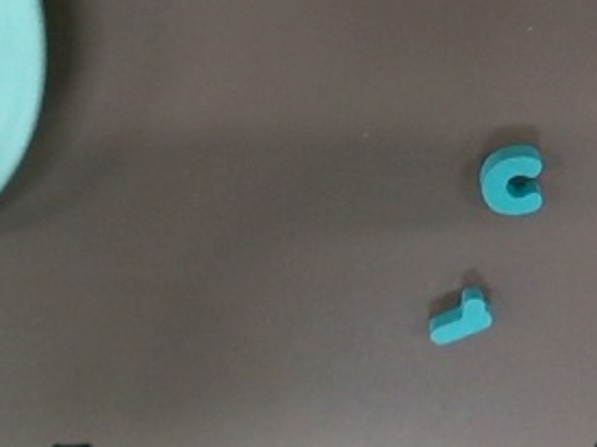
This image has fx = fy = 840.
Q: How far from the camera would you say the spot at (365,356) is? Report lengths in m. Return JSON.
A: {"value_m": 0.345}
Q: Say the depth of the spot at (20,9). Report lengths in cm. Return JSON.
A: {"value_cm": 24.5}
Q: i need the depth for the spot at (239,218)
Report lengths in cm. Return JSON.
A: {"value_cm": 30.9}
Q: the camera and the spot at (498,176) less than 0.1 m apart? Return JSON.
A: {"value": false}
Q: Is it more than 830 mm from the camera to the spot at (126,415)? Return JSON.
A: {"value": false}
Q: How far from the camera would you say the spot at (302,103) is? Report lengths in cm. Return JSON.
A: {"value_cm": 28.1}
